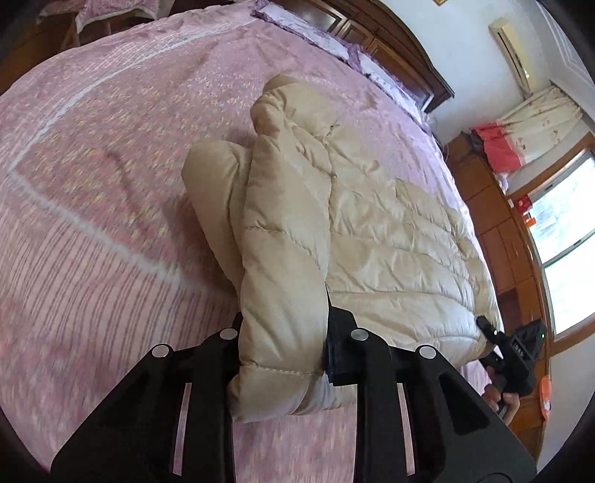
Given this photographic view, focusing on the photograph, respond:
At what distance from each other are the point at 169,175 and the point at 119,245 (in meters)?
0.079

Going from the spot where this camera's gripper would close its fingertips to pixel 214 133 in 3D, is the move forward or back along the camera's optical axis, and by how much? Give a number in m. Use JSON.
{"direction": "forward", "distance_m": 0.095}

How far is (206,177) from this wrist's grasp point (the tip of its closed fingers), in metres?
0.091

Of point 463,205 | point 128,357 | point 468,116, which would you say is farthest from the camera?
point 468,116

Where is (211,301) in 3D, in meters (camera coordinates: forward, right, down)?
(0.144, -0.058, 0.044)

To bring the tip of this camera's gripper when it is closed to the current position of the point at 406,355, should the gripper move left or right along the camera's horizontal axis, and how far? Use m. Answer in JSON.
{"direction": "right", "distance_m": 0.042}

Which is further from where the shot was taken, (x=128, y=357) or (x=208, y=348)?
(x=128, y=357)

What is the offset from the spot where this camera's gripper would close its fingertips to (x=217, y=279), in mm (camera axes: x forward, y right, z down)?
(24, -55, -4)

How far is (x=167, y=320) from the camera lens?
121 millimetres

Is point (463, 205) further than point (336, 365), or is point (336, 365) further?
point (463, 205)

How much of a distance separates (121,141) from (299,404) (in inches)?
9.58

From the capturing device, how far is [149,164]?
163mm

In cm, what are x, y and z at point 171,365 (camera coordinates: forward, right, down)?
(6.2, -4.4, 4.5)

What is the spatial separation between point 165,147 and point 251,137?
0.368 ft

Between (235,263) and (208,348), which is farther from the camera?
(235,263)

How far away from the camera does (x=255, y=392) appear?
0.207 ft

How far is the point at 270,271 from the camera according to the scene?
0.089m

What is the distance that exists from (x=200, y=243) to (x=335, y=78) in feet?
2.589

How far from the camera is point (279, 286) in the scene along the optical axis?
0.085 meters

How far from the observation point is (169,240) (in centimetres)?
14.4

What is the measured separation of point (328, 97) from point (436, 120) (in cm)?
196.9

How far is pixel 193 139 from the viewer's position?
0.205 meters

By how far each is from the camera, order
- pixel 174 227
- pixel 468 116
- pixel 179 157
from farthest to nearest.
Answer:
pixel 468 116 > pixel 179 157 > pixel 174 227

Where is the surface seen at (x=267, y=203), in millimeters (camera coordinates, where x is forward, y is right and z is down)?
(108, -13, -16)

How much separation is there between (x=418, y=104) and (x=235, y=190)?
2.069m

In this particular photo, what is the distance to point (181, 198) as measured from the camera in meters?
0.168

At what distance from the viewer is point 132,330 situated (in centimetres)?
10.4
